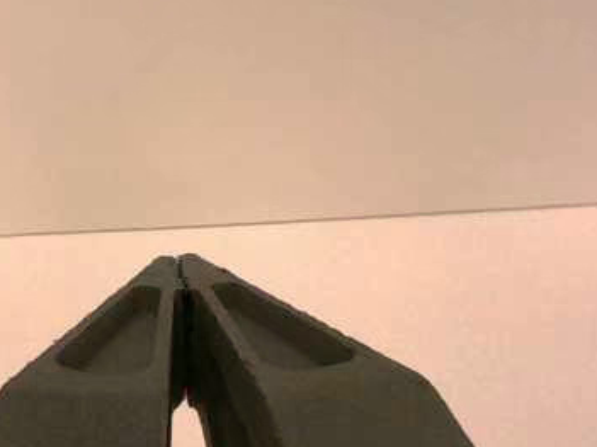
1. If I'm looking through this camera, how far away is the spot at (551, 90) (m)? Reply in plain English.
The spot at (551, 90) sits 0.668 meters from the camera.
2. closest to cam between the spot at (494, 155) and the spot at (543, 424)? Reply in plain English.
Of the spot at (494, 155) and the spot at (543, 424), the shallower in depth is the spot at (543, 424).
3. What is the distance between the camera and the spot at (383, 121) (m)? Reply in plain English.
As far as I can tell, the spot at (383, 121) is 0.663 meters from the camera.
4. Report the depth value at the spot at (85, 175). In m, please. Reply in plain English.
Along the camera's viewing axis, the spot at (85, 175) is 0.653 meters out.
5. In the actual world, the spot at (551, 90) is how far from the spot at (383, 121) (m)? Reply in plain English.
The straight-line distance between the spot at (551, 90) and the spot at (383, 121) is 0.138 meters.
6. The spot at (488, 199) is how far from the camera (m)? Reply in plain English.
The spot at (488, 199) appears at a camera distance of 0.740 meters.
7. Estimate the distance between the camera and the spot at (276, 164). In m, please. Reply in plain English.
From where the picture was taken, the spot at (276, 164) is about 0.677 meters away.
